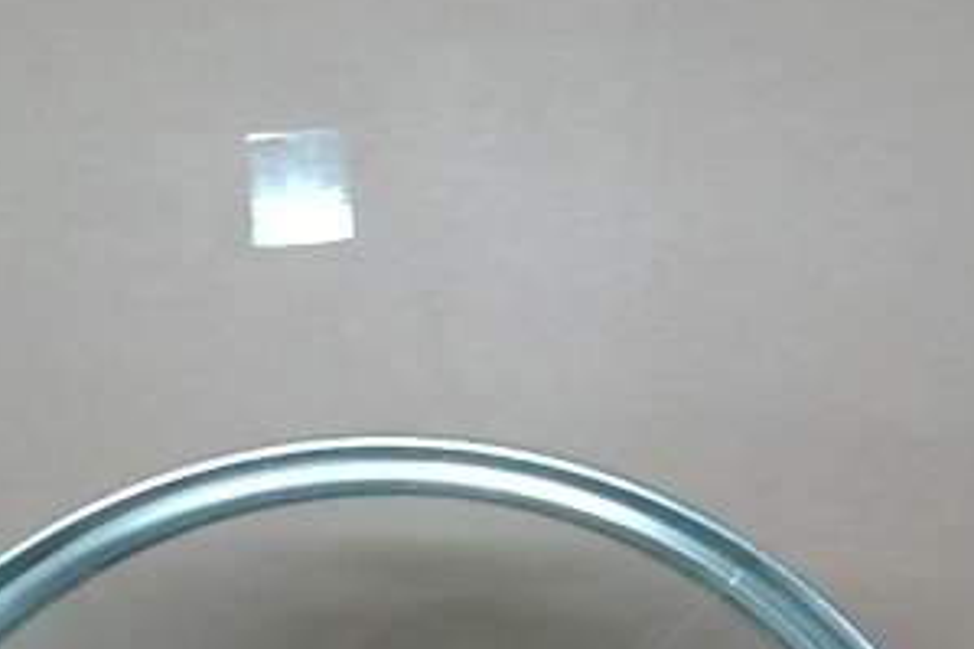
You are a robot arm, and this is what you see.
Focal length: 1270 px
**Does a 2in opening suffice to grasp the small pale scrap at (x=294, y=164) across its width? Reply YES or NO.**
YES

